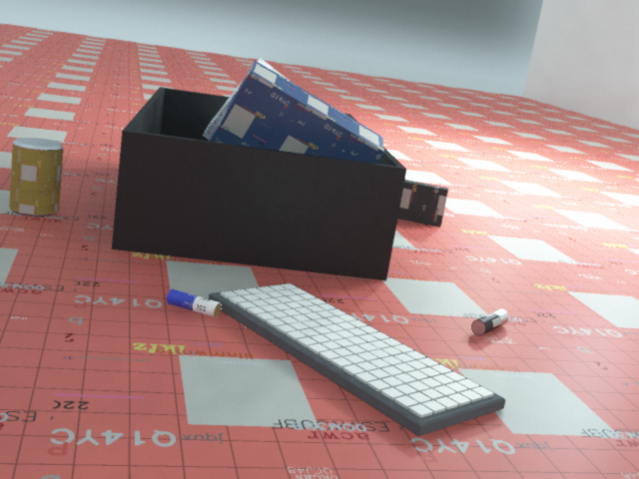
[INFO] the box at (423, 203) camera depth: 1.61 m.
[INFO] spatial distance the box at (423, 203) to the battery at (194, 302): 0.74 m.
[INFO] sensor-to-spot at pixel (405, 211) distance: 1.62 m.
[INFO] depth at the keyboard at (360, 358): 0.88 m.
[INFO] more remote of the battery at (194, 302) and the can at (36, 177): The can.
[INFO] the spot at pixel (195, 81) z distance from camera: 3.62 m.
[INFO] depth at the spot at pixel (408, 214): 1.62 m.
[INFO] 3D distance between the keyboard at (360, 358) and the can at (36, 177): 0.63 m.
